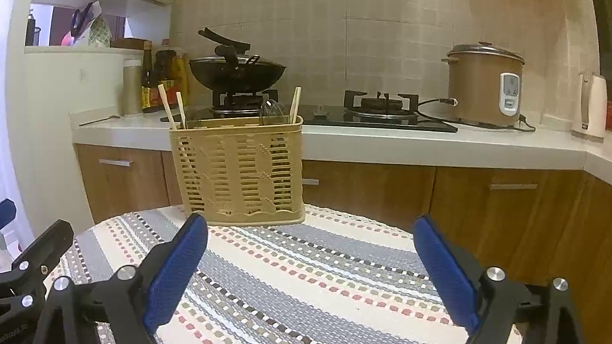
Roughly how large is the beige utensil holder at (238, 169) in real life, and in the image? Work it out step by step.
Physical size ≈ 16.3 cm
Edge pixels: (235, 117), (238, 225)
Size in the image = √((238 - 235)² + (225 - 117)²) = 108 px
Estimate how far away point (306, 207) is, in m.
0.421
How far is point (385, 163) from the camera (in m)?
0.473
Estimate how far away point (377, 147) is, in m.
0.467
